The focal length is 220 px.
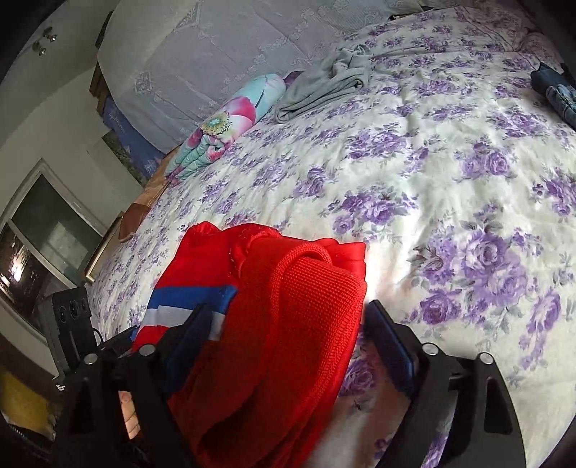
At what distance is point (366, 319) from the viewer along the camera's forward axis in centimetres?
10.0

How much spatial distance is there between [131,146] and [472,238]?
194.7 cm

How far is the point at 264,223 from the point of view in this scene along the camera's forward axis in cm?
21.4

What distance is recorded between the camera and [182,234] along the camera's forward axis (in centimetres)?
36.8

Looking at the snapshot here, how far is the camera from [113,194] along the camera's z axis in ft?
4.533

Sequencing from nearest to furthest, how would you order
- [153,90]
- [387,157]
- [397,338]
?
[397,338] < [387,157] < [153,90]

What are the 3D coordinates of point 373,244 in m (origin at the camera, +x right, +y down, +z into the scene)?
(0.049, -0.001, 0.125)

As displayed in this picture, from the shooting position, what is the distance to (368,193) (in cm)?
15.4

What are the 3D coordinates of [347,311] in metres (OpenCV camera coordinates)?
(0.021, 0.024, 0.077)

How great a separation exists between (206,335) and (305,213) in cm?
12.2

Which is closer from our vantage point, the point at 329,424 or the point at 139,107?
the point at 329,424

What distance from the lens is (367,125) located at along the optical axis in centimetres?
22.1

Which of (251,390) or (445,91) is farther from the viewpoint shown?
(445,91)

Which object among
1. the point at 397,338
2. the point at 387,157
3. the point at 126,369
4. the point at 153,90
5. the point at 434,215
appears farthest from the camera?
the point at 153,90

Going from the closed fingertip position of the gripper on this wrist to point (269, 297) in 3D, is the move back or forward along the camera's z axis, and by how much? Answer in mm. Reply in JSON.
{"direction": "back", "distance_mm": 37}

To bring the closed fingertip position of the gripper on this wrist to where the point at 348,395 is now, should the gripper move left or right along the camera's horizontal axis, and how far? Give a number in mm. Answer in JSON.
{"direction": "right", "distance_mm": 26}

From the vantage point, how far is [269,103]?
623 mm

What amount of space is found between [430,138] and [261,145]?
1.153 ft

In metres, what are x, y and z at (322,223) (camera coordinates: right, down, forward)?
(0.024, -0.017, 0.162)

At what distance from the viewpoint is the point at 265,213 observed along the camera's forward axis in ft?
0.738

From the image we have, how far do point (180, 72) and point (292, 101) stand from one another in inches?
28.89

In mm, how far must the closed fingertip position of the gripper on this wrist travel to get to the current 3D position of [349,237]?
56

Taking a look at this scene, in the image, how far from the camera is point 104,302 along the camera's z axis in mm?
429

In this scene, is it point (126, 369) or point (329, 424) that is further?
point (329, 424)

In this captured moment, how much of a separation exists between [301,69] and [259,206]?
71.9 cm

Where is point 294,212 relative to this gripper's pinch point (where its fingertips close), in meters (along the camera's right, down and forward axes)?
(0.003, -0.066, 0.064)

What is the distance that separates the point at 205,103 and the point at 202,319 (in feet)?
3.554
